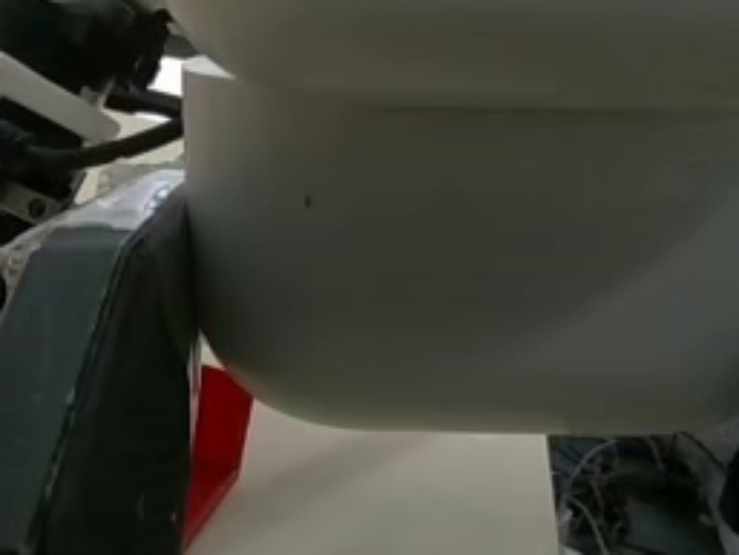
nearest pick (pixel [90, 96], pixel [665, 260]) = pixel [665, 260]
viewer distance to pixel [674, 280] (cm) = 9
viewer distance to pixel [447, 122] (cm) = 8
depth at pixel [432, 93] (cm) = 8
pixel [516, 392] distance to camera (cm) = 9
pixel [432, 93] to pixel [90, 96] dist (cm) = 31
